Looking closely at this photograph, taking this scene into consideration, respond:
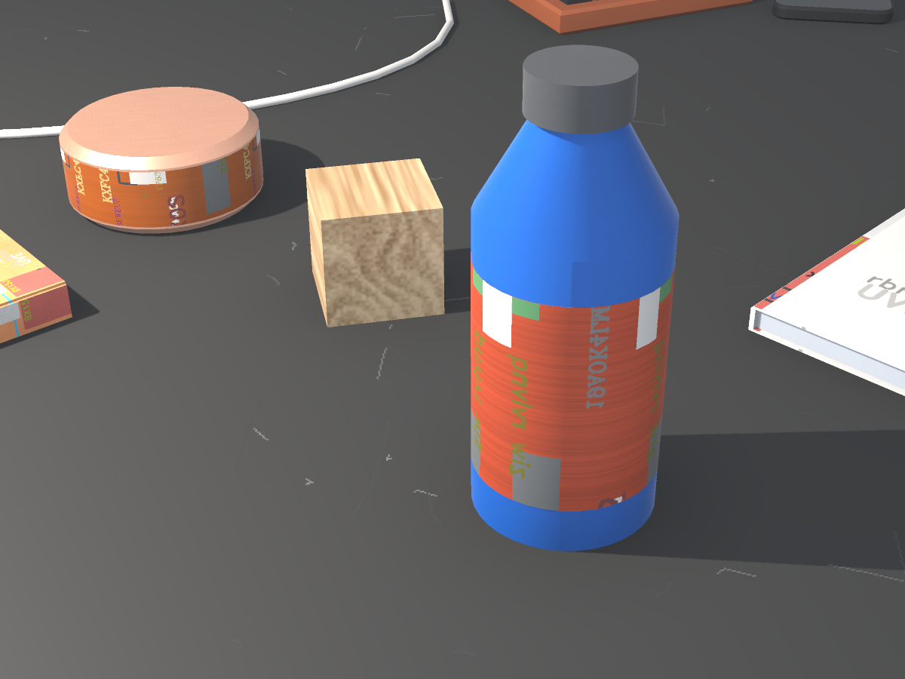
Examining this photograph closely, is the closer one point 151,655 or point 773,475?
point 151,655

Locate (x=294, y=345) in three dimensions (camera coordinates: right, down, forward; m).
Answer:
(-0.058, 0.002, 0.515)

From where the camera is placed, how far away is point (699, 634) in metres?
0.386

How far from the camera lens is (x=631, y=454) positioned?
40.5cm

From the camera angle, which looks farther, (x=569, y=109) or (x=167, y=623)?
(x=167, y=623)

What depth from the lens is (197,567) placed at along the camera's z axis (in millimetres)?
411

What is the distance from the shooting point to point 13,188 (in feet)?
2.069

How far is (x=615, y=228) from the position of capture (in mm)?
366

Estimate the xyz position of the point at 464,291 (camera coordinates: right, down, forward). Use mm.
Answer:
(5, -19, 548)

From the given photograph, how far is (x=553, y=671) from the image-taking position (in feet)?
1.229

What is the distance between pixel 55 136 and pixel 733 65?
13.91 inches

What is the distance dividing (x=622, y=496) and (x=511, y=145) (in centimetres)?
10.8

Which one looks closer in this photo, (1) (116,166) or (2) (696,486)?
(2) (696,486)

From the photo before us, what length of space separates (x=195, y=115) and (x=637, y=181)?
293mm

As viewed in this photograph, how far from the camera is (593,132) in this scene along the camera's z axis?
361mm

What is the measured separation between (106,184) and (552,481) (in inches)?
10.48

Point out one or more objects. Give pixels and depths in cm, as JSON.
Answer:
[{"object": "can", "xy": [162, 159], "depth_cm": 57.4}, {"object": "bottle", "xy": [571, 311], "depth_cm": 37.3}]

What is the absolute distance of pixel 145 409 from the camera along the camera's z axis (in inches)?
18.93
